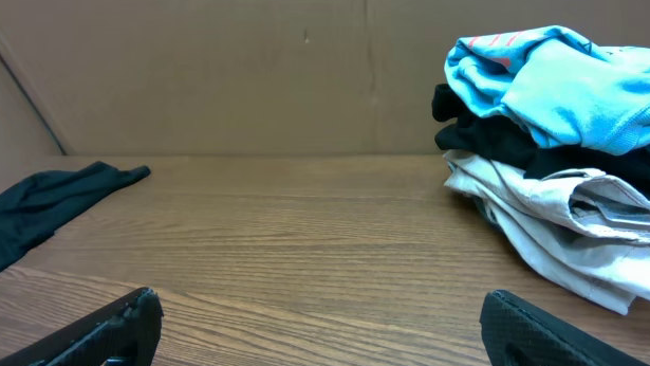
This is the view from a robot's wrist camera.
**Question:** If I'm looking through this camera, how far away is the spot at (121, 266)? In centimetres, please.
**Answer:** 43.6

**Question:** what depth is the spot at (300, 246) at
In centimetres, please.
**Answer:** 42.3

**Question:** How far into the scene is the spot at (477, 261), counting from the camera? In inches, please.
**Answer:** 14.2

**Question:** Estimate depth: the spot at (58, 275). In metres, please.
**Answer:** 0.434

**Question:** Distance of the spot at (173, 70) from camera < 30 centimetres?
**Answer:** No

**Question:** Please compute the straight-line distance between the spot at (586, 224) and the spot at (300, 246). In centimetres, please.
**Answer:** 28.4

